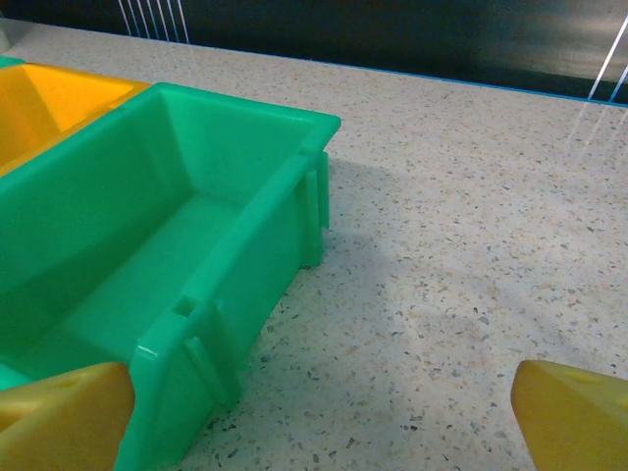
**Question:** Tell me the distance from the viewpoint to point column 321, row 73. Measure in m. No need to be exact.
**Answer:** about 0.42 meters

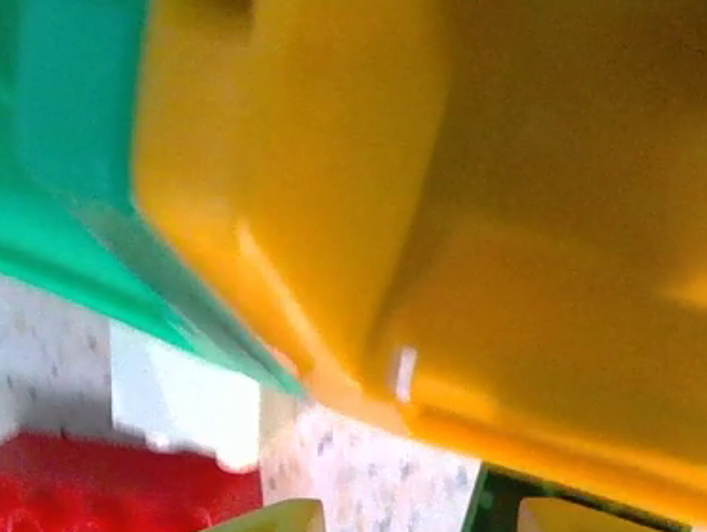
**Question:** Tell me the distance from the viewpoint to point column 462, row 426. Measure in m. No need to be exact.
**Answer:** about 0.09 meters

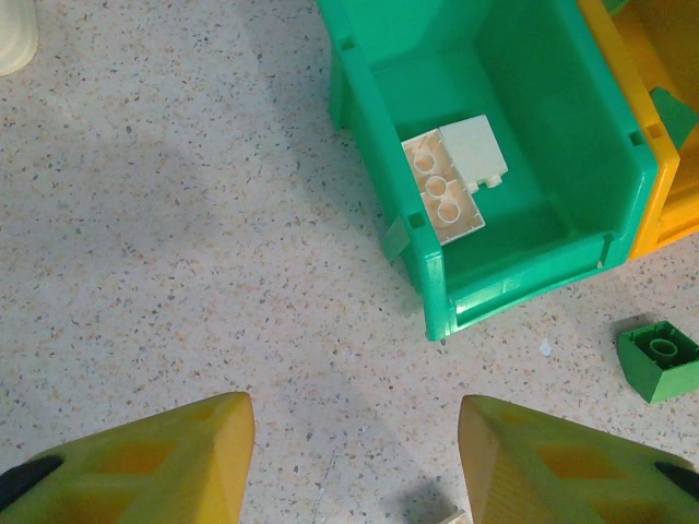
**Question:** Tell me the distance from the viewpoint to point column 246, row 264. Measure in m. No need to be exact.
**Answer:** about 0.25 meters

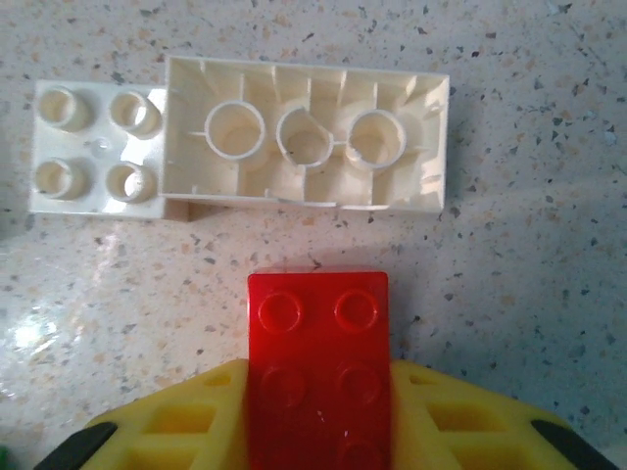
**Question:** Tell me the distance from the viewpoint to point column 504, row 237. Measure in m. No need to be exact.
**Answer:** about 0.11 meters

